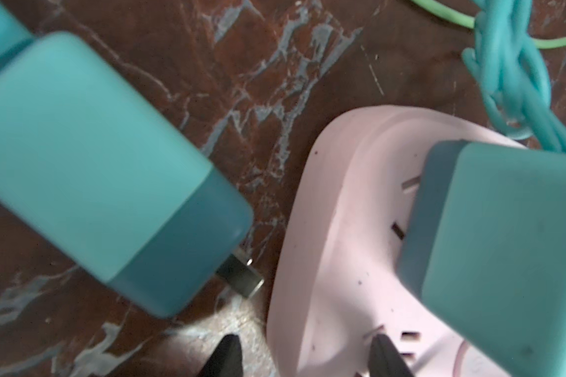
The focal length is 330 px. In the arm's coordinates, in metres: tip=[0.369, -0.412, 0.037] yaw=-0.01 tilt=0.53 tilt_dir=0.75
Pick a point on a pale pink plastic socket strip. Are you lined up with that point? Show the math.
Pale pink plastic socket strip: at (339, 294)
Where the gripper would land: (303, 357)
Gap right in the picture ≈ 0.009 m
Gap up in the picture ≈ 0.018 m
Picture right, in the arm's axes = (cos(yaw), sin(yaw)) = (cos(-0.01), sin(-0.01)) = (1.000, -0.010)
Picture up, in the arm's axes = (-sin(yaw), cos(yaw)) = (0.010, 1.000)
Move = gap right × picture right + gap up × picture up = 0.009 × (1.000, -0.010) + 0.018 × (0.010, 1.000) = (0.009, 0.018) m
Goal = tip + move = (0.369, -0.412) + (0.009, 0.018) = (0.378, -0.394) m
Length of the move = √(0.009² + 0.018²) = 0.02012 m
Lined up (within 0.02 m)? 0.02012 ≥ 0.02, so no
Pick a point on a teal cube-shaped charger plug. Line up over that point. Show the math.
Teal cube-shaped charger plug: at (514, 263)
Where the gripper would land: (303, 357)
Gap right in the picture ≈ 0.027 m
Gap up in the picture ≈ 0.036 m
Picture right, in the arm's axes = (cos(yaw), sin(yaw)) = (cos(-0.01), sin(-0.01)) = (1.000, -0.010)
Picture up, in the arm's axes = (-sin(yaw), cos(yaw)) = (0.010, 1.000)
Move = gap right × picture right + gap up × picture up = 0.027 × (1.000, -0.010) + 0.036 × (0.010, 1.000) = (0.027, 0.036) m
Goal = tip + move = (0.369, -0.412) + (0.027, 0.036) = (0.396, -0.376) m
Length of the move = √(0.027² + 0.036²) = 0.045 m
Already lined up (within 0.02 m)? 0.045 ≥ 0.02, so no
